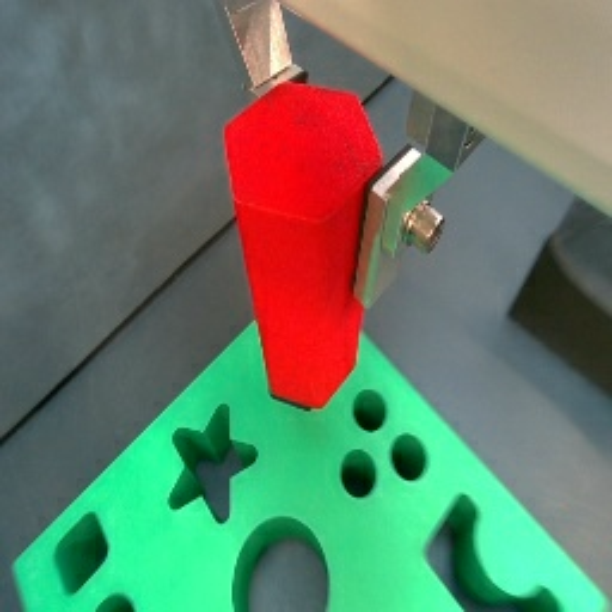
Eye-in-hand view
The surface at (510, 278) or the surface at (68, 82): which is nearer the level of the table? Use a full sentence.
The one that's lower is the surface at (510, 278).

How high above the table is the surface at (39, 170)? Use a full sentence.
Relative to the table, the height of the surface at (39, 170) is 0.093m.

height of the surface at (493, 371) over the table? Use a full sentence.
The surface at (493, 371) is 0.000m above the table.

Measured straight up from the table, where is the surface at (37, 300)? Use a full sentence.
The surface at (37, 300) is 0.046m above the table.

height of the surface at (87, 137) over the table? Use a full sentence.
Relative to the table, the height of the surface at (87, 137) is 0.093m.

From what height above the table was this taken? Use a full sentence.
The lens's height over the table is 0.274m.

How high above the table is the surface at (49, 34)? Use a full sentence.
Measured up from the table, the surface at (49, 34) is at 0.141m.

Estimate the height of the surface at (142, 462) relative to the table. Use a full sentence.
The surface at (142, 462) is 0.048m above the table.

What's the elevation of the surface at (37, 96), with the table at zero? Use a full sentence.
Measured up from the table, the surface at (37, 96) is at 0.121m.

